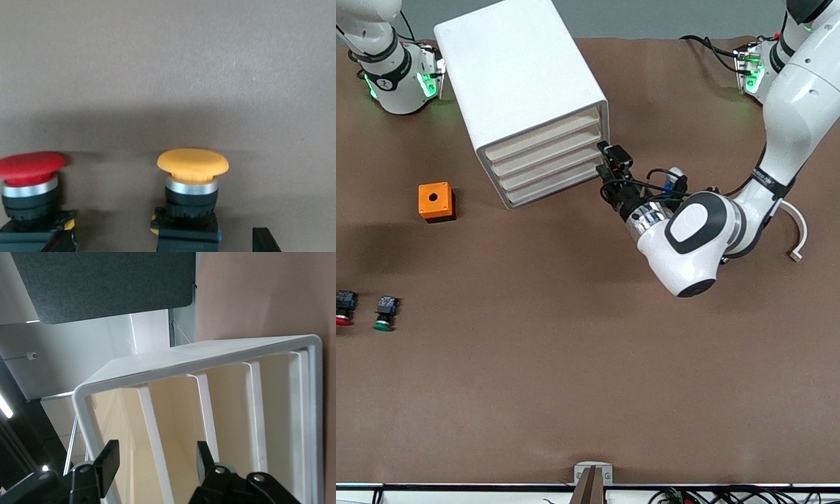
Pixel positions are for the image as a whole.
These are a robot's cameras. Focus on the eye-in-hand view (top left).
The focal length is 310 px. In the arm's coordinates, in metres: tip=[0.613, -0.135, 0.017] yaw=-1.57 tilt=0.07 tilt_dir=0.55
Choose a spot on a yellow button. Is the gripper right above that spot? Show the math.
Yellow button: at (194, 162)
Spot straight below the gripper: (163, 232)
Gap right in the image ≈ 0.017 m
Gap up in the image ≈ 0.039 m
Image right, in the arm's axes = (cos(yaw), sin(yaw)) = (cos(-1.57), sin(-1.57)) = (0.001, -1.000)
Image up, in the arm's axes = (-sin(yaw), cos(yaw)) = (1.000, 0.001)
Move = gap right * image right + gap up * image up = 0.017 * (0.001, -1.000) + 0.039 * (1.000, 0.001) = (0.039, -0.017) m
Target = tip + move = (0.613, -0.135) + (0.039, -0.017) = (0.652, -0.152) m
Distance to move = sqrt(0.039^2 + (-0.017)^2) = 0.043 m
Lined up (within 0.02 m)? 0.043 >= 0.02, so no
